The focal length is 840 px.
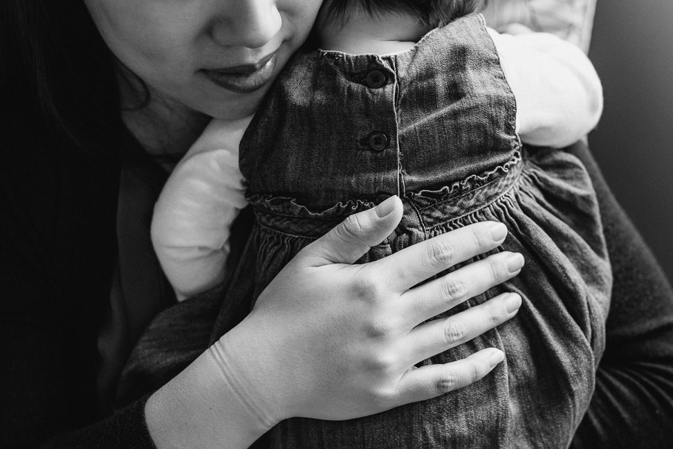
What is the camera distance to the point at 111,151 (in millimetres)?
860

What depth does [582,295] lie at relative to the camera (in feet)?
2.57

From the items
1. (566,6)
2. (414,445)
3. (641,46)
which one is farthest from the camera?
(641,46)

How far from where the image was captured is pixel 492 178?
77cm

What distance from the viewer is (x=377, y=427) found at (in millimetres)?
746

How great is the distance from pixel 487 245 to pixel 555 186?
12 centimetres

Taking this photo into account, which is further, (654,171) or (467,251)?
(654,171)

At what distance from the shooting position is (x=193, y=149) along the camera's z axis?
817mm

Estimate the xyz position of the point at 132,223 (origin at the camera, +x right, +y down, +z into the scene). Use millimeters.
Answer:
(-211, -1, 876)

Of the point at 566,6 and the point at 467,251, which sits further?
the point at 566,6

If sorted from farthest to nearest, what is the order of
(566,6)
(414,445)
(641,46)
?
1. (641,46)
2. (566,6)
3. (414,445)

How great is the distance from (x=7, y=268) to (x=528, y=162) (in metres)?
0.52

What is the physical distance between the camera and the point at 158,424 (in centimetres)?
77

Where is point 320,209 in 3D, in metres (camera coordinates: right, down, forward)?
(-0.01, -0.01, 0.76)

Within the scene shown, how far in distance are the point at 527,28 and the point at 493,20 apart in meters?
0.05

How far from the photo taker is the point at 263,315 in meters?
0.75

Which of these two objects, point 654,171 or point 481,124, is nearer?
point 481,124

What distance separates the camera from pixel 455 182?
759mm

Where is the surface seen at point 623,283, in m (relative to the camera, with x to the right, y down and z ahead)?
(0.31, 0.06, 0.91)

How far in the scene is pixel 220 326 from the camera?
807mm

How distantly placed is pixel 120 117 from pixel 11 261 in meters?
0.18

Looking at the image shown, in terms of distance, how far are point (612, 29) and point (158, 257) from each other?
775 mm

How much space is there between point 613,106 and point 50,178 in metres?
0.84
